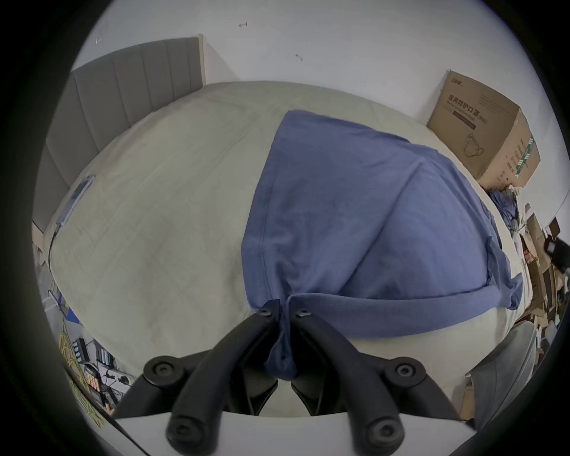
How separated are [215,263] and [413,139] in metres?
0.66

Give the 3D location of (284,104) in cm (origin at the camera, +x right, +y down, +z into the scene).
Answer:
(-0.2, -36.5, 41.1)

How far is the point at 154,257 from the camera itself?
0.14 metres

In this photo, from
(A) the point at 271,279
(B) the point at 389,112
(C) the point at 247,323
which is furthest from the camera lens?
(B) the point at 389,112

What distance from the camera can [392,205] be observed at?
0.20 meters

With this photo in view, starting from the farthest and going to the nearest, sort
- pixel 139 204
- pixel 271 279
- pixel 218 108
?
1. pixel 218 108
2. pixel 139 204
3. pixel 271 279

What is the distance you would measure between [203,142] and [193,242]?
21.2 cm

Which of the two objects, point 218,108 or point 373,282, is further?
point 218,108

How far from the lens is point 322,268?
144mm

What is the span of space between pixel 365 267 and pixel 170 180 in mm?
273

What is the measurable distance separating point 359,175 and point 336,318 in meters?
0.20

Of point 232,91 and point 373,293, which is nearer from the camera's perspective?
point 373,293

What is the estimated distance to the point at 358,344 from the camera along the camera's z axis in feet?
0.39

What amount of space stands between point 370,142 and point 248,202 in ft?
0.99

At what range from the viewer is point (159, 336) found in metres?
0.10

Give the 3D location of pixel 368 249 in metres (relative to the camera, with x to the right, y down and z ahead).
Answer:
(0.086, 0.022, 0.161)

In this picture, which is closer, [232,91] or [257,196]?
[257,196]

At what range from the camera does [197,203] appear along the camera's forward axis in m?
0.18

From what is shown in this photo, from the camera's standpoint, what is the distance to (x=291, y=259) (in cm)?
14.9

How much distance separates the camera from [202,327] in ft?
0.36

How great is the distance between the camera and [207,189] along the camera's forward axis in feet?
0.64

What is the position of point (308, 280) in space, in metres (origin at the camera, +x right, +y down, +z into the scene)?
(0.020, 0.044, 0.137)

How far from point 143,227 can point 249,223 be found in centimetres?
13.4
